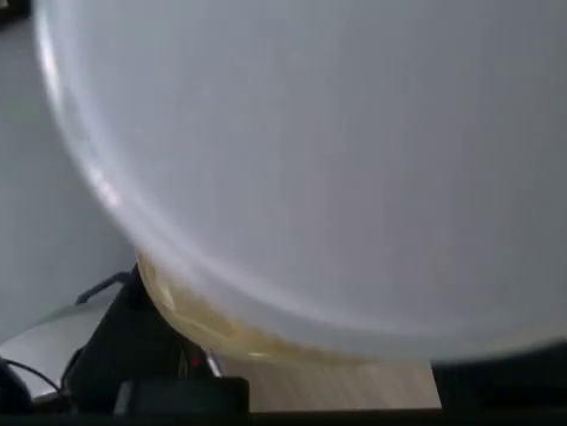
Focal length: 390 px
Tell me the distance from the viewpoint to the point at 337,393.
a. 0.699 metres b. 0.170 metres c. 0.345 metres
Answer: c
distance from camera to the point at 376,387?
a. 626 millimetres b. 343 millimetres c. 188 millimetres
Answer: b
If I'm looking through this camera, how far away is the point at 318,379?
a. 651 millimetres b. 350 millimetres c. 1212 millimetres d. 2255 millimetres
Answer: b
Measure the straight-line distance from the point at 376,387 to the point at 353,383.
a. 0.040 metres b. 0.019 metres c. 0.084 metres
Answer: b
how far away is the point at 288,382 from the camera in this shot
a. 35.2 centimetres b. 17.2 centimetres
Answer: a
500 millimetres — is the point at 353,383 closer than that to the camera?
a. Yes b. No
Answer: a
